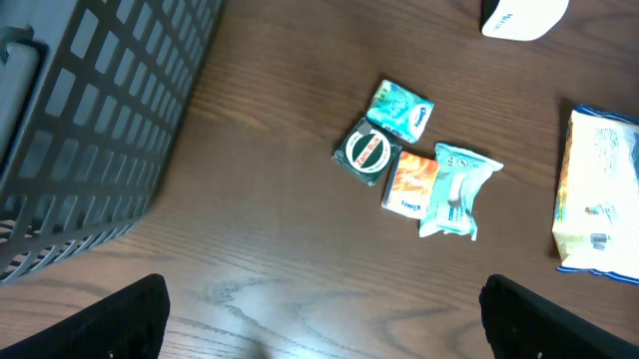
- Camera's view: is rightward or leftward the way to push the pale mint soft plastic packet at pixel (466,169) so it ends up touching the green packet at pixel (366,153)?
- leftward
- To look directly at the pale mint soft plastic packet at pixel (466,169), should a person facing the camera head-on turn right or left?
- left
